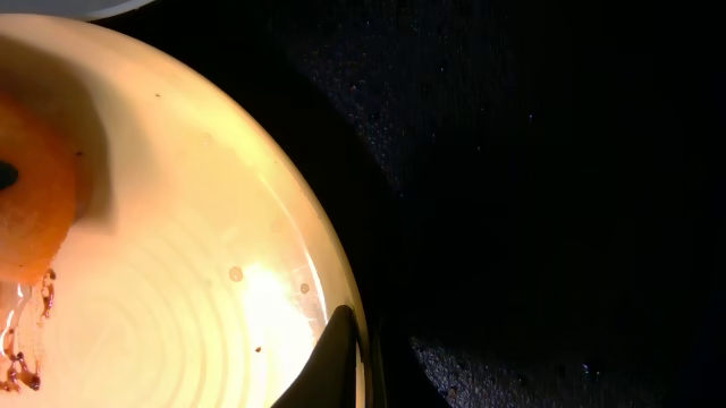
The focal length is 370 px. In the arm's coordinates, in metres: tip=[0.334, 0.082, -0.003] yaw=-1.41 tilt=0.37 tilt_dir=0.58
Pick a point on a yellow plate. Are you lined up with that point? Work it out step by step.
Yellow plate: at (205, 210)
Spot straight below the gripper: (358, 337)
Offset right in the image ≈ -0.046 m
Offset up in the image ≈ 0.032 m
Image right, in the arm's axes = (cos(yaw), sin(yaw)) = (cos(-1.41), sin(-1.41)) = (0.160, -0.987)
Image up, in the arm's axes = (-sin(yaw), cos(yaw)) = (0.987, 0.160)
Move = offset right × image right + offset up × image up = -0.046 × (0.160, -0.987) + 0.032 × (0.987, 0.160) = (0.024, 0.051) m
Goal = tip + move = (0.334, 0.082) + (0.024, 0.051) = (0.358, 0.133) m
Length of the move = √(0.024² + 0.051²) = 0.056 m
Lined up (within 0.02 m)? 0.056 ≥ 0.02, so no
